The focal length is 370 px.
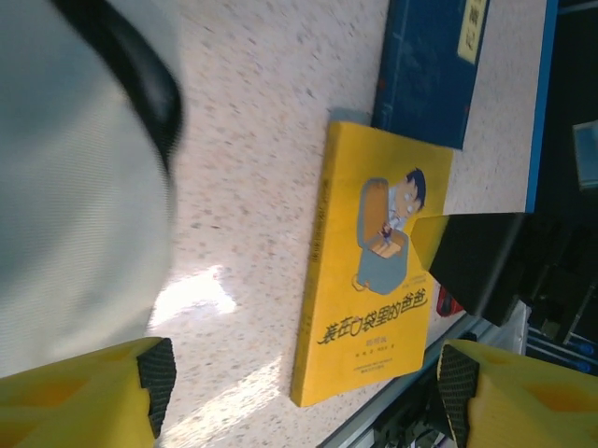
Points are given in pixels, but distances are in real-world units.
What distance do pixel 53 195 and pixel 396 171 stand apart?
0.755 ft

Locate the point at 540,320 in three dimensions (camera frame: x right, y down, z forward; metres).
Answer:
(0.131, 0.053, 0.195)

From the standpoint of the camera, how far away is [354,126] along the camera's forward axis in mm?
246

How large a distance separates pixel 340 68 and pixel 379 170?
7.7 cm

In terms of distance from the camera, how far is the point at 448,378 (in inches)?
3.44

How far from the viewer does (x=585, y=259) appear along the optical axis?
17.6 centimetres

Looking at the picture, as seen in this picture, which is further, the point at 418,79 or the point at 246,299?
the point at 418,79

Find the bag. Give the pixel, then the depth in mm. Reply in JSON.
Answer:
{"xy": [75, 187], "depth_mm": 116}

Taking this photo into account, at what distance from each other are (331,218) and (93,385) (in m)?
0.196

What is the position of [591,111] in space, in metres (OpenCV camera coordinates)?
(0.392, -0.150, 0.481)

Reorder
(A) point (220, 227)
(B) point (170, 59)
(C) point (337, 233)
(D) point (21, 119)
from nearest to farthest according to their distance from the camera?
1. (D) point (21, 119)
2. (B) point (170, 59)
3. (A) point (220, 227)
4. (C) point (337, 233)

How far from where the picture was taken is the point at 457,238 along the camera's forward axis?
202mm

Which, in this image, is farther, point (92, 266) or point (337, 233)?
point (337, 233)

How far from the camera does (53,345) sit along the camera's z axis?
0.119m

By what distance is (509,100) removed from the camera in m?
0.419

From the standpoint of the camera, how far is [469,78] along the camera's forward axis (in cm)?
33.0

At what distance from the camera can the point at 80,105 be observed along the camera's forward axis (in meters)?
0.117

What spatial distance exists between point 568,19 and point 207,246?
559 mm
